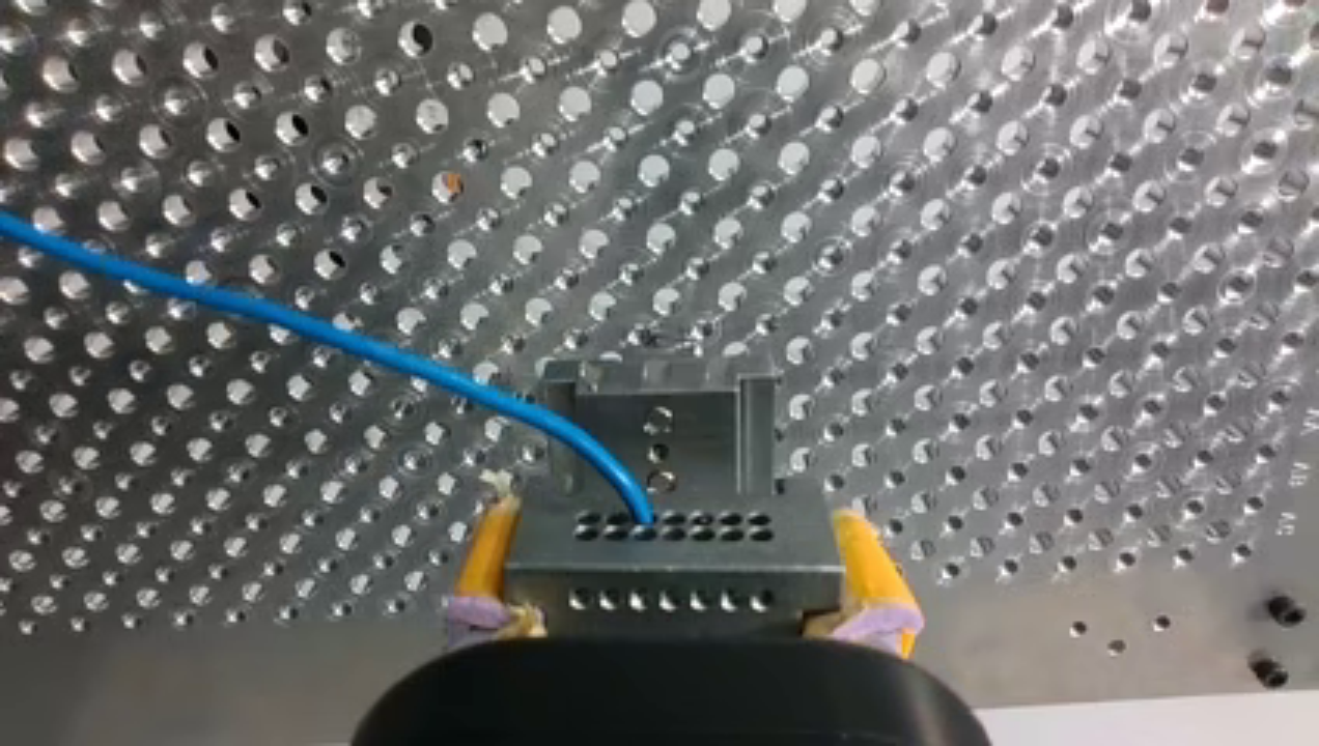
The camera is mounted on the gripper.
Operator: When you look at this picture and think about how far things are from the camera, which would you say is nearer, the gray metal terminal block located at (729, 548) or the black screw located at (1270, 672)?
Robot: the gray metal terminal block
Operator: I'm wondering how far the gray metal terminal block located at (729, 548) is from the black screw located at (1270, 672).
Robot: about 32.8 cm
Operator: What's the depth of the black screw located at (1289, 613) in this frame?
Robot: about 33.8 cm
